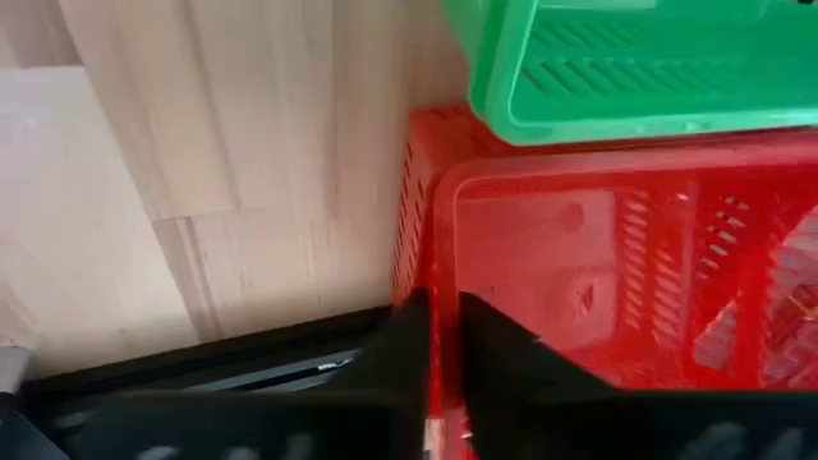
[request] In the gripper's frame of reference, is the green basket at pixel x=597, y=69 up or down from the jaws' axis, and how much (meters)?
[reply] It's 0.058 m up in the gripper's frame.
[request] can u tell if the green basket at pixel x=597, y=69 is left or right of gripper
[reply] I'm going with right.
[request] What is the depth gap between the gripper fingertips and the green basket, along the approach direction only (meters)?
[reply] Around 0.016 m to go.
